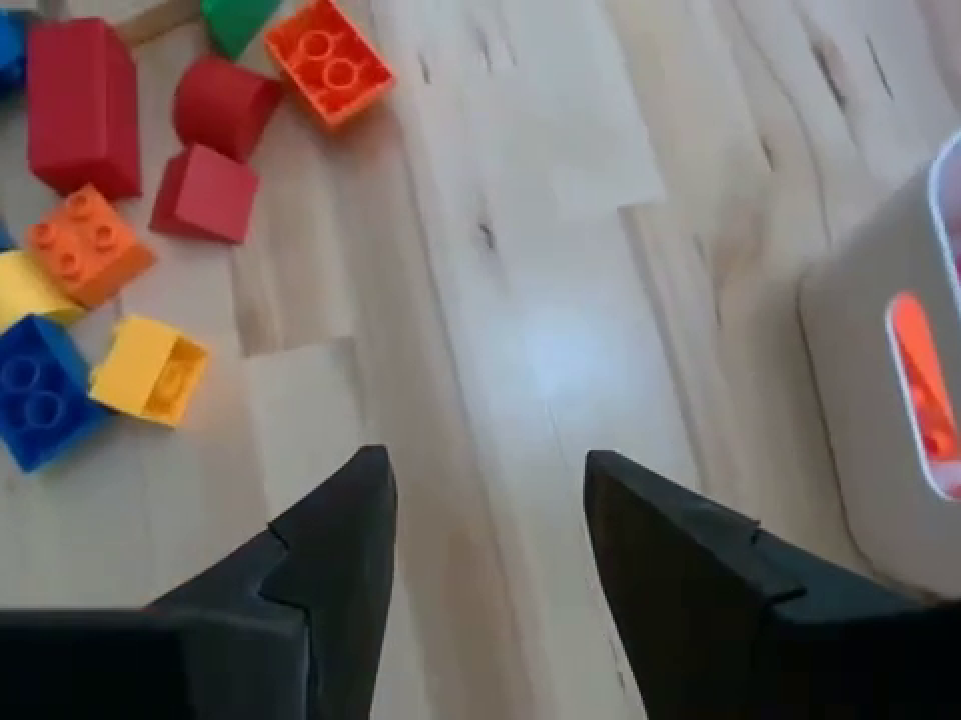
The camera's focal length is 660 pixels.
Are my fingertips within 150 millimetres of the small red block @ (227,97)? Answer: No.
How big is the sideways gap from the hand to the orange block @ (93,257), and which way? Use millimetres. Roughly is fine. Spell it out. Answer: Left by one hundred thirty-six millimetres.
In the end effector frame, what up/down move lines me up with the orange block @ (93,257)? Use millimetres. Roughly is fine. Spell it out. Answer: Up by nine millimetres.
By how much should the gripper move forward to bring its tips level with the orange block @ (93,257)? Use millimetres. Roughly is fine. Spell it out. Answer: One hundred forty-one millimetres.
